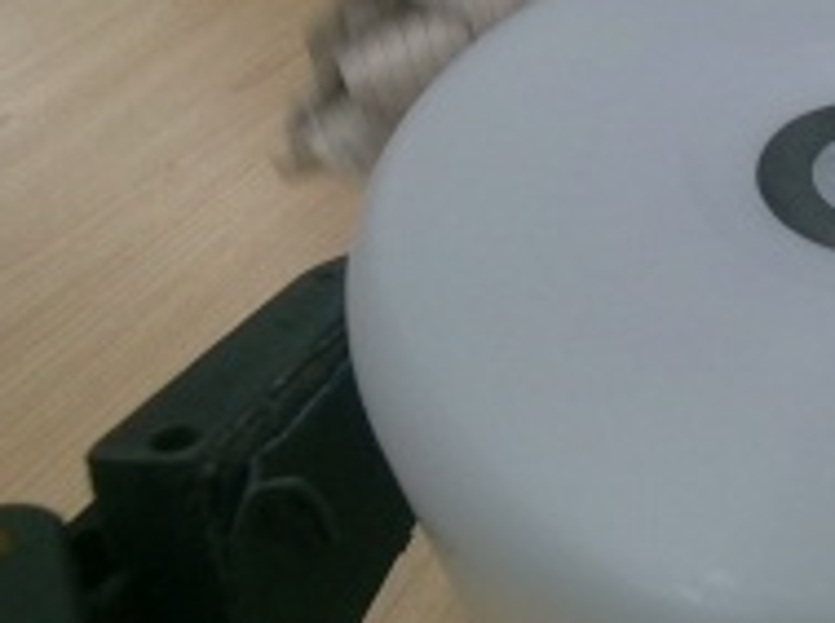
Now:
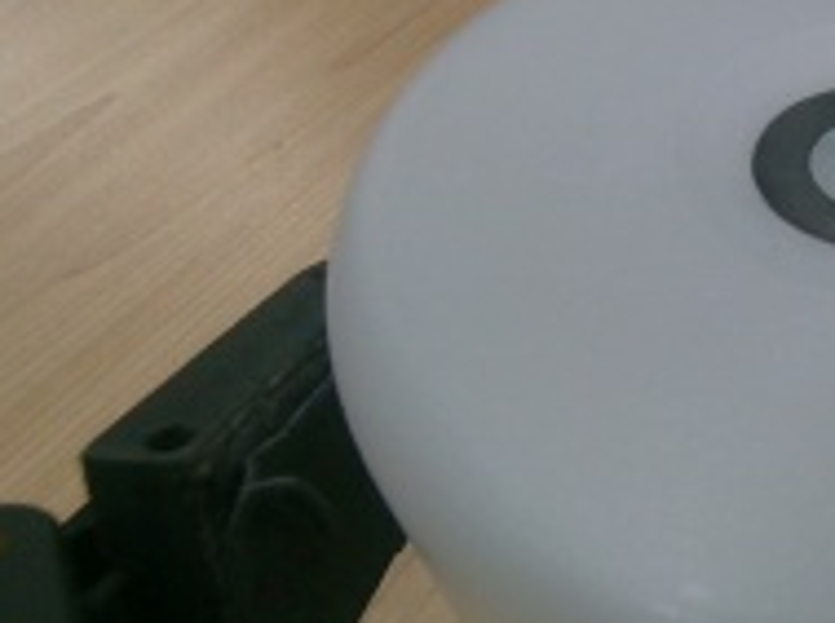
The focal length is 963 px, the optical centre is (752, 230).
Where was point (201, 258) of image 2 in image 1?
[82, 278]
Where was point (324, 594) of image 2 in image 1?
on the gripper
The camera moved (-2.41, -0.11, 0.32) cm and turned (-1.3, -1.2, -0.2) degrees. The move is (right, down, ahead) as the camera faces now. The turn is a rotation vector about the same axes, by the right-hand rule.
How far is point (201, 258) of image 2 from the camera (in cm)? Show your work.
Match in image 1: (82, 278)
Lens distortion: small
Without the rotation = (82, 278) rotated by (1.3, 1.2, 0.2) degrees = (112, 253)
Disparity in x = 112 - 201 = -89 px
Pixels from centre = 112 - 752 = -640 px
Depth = (focal length * move right - pixels from centre * move ahead) / disparity = (963 * (-2.41) - (-640) * 0.32) / (-89) = (-2320.83 - (-204.8)) / (-89) = -2116.03 / (-89) = 23.8 cm
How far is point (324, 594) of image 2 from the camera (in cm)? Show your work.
Match in image 1: it moves with the camera, so can't triangulate
Estimated depth ≈ 7.5 cm
